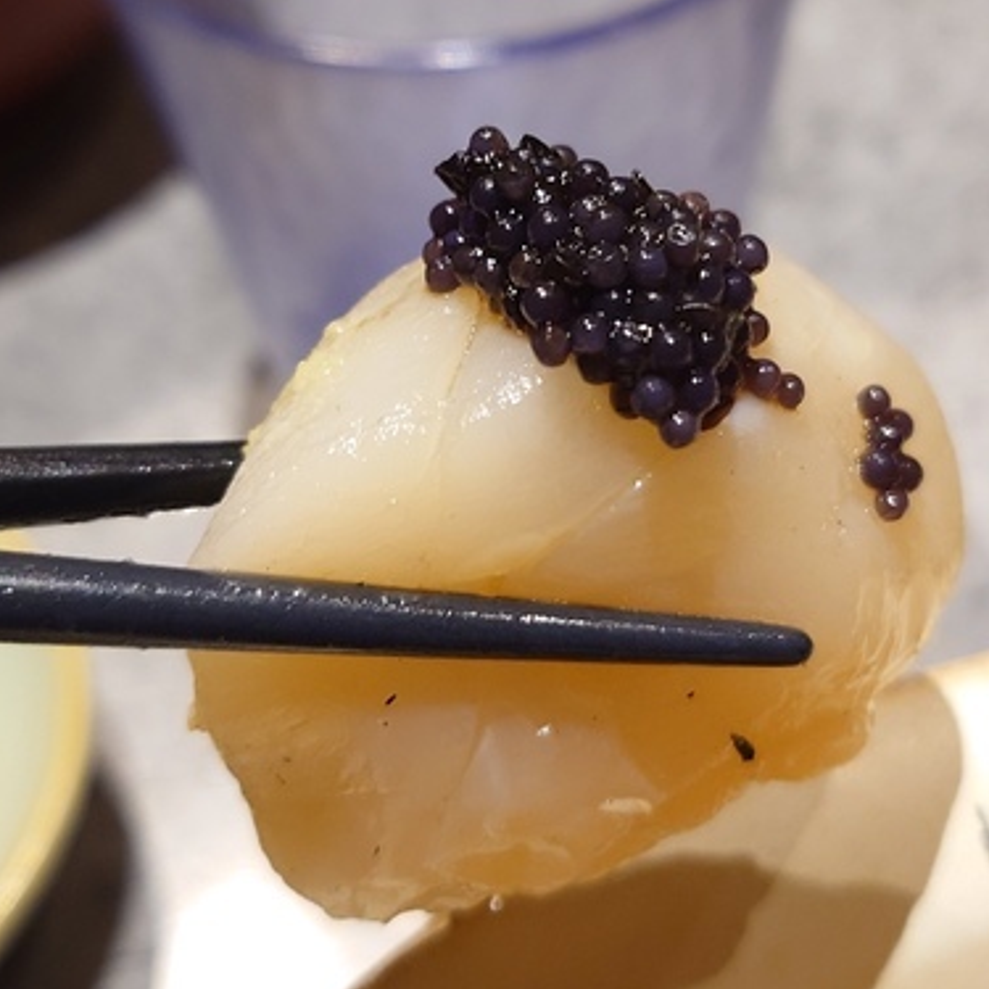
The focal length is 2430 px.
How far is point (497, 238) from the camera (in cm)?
17.5
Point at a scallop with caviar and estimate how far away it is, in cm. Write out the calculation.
Position in the image: (576, 510)
Opposite edges: (278, 866), (808, 278)
Apparent size = √((808 − 278)² + (866 − 278)²) = 792 px
Physical size ≈ 5.9 cm
Depth = focal length × physical size ÷ apparent size = 2430 × 5.9 ÷ 792 = 18.1 cm
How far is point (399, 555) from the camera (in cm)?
17.9
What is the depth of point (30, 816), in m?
0.234
